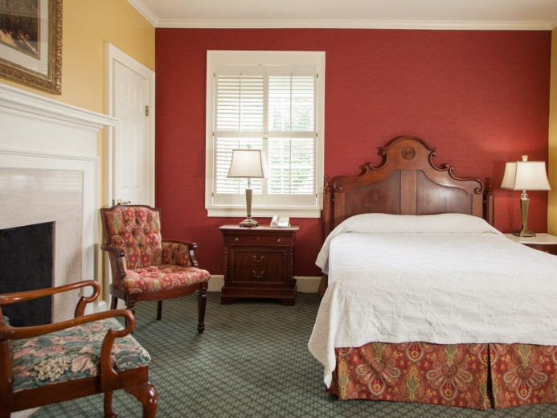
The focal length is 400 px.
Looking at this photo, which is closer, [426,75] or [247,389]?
[247,389]

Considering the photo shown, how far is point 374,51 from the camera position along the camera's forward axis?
4.15 metres

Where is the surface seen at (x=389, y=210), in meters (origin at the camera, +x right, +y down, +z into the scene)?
(1.15, 0.01, 4.07)

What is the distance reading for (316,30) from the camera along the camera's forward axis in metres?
4.17

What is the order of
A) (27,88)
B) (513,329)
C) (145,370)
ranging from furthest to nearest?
1. (27,88)
2. (513,329)
3. (145,370)

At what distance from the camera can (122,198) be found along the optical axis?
3629 millimetres

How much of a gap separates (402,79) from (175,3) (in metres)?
2.38

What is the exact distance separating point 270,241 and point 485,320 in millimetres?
2168

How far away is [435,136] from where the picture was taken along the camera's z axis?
4126 millimetres

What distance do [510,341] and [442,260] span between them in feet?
1.93

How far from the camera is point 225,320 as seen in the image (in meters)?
3.36

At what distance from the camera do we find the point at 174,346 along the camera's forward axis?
111 inches

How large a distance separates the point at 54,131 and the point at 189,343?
1.67m

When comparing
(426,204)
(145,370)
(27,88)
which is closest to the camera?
(145,370)

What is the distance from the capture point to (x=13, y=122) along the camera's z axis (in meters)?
2.22

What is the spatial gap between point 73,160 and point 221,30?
227 cm

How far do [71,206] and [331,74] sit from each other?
2792mm

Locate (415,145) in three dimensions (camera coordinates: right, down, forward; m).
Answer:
(1.42, -0.66, 4.07)

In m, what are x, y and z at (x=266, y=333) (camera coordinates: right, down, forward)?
(-0.09, 0.95, 3.04)

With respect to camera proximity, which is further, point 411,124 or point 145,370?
point 411,124

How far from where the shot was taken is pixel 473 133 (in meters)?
4.09

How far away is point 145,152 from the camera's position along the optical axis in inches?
163

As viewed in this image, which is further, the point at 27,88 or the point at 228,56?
the point at 228,56
